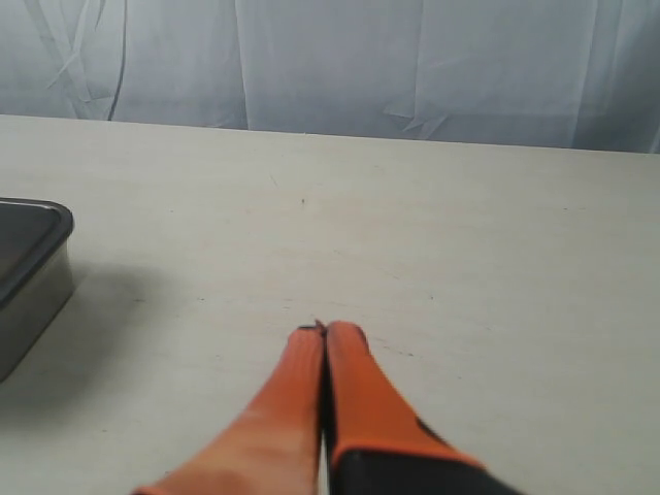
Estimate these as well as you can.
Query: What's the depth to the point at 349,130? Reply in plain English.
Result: About 0.761 meters.
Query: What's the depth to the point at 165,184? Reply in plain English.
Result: About 0.563 meters.
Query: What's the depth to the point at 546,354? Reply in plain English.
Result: About 0.366 meters.
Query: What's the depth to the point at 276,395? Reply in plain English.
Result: About 0.084 meters.
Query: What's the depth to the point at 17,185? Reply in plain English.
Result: About 0.553 meters.
